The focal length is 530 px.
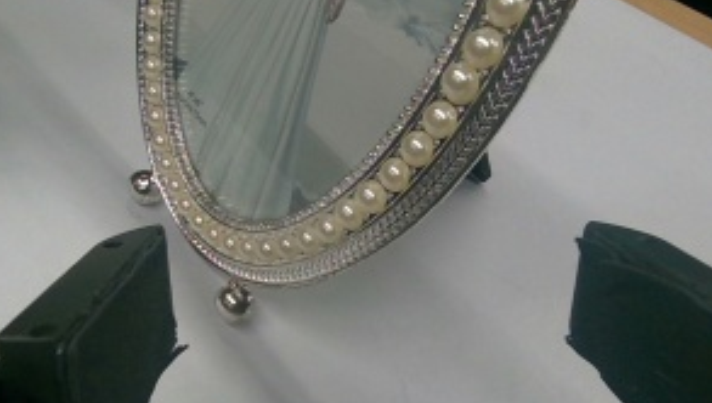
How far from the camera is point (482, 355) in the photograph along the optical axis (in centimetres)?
17.0

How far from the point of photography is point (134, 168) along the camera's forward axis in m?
0.191

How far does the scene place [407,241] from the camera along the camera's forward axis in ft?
0.636

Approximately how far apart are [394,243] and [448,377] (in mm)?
51

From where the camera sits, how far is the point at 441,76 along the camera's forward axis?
0.105 m

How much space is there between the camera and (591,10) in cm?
34.2

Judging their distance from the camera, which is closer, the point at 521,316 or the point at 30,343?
the point at 30,343

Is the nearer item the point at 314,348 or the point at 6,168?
the point at 314,348

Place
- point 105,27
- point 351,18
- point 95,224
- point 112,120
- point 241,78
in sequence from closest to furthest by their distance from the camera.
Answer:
point 351,18
point 241,78
point 95,224
point 112,120
point 105,27

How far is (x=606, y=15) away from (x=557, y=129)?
0.135 m

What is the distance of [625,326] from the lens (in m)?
0.083

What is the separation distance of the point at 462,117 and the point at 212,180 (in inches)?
3.31

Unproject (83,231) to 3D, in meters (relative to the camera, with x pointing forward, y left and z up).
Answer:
(0.169, 0.090, -0.010)

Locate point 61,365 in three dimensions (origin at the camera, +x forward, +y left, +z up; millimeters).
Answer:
(58, 34, -19)

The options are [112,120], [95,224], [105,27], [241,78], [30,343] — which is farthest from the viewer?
[105,27]

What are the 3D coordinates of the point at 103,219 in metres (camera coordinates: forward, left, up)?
(0.174, 0.086, -0.006)

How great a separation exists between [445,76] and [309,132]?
0.136ft

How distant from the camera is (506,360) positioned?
0.170 meters

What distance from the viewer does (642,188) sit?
24.1 centimetres

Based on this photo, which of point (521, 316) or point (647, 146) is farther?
point (647, 146)

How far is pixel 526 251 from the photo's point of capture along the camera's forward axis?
20.2 centimetres

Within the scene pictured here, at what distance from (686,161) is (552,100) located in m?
0.068
